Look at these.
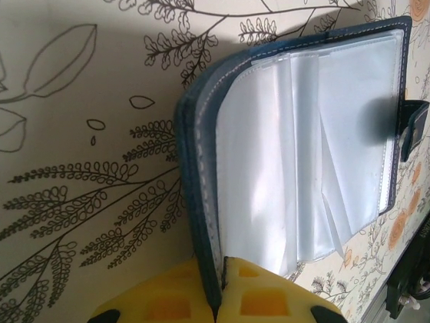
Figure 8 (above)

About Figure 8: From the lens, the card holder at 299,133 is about 4.5 inches away.
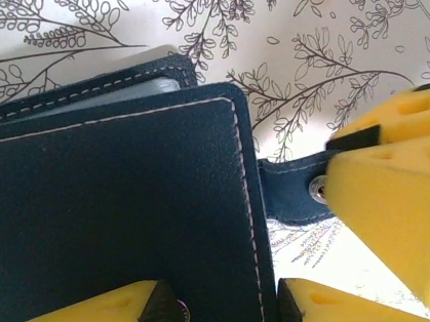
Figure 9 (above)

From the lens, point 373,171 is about 3.7 inches away.
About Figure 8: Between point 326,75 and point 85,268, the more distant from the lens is point 326,75.
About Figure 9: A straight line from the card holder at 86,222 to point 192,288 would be 1.1 inches long.
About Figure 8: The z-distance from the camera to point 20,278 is 2.7 inches.
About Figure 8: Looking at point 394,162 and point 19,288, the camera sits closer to point 19,288.
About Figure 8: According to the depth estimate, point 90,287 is 3.2 inches from the camera.
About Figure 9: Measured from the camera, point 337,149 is 4.5 inches away.
